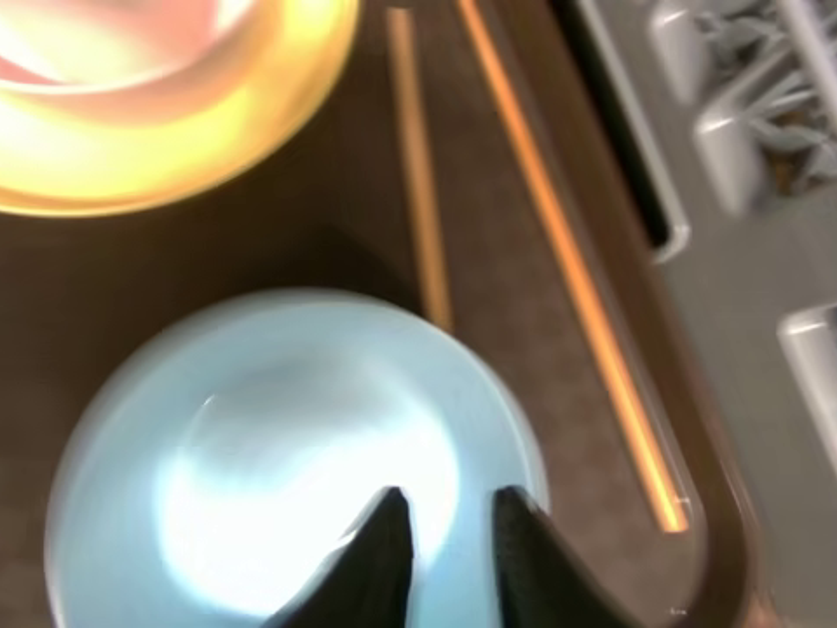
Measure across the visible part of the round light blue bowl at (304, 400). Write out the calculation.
Actual size ≈ 16.0 cm
Edges: (63, 458), (539, 458)
Size in the image = 539 − 63 = 476 px
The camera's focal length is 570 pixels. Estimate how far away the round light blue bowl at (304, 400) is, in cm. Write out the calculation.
Distance from the camera = focal length × actual size ÷ size in the image = 570 × 16.0 ÷ 476 = 19.2 cm
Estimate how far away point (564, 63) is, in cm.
23.0
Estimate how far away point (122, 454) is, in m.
0.17
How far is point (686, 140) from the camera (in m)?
0.19
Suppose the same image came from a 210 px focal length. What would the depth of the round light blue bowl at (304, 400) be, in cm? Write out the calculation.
Distance from the camera = focal length × actual size ÷ size in the image = 210 × 16.0 ÷ 476 = 7.1 cm
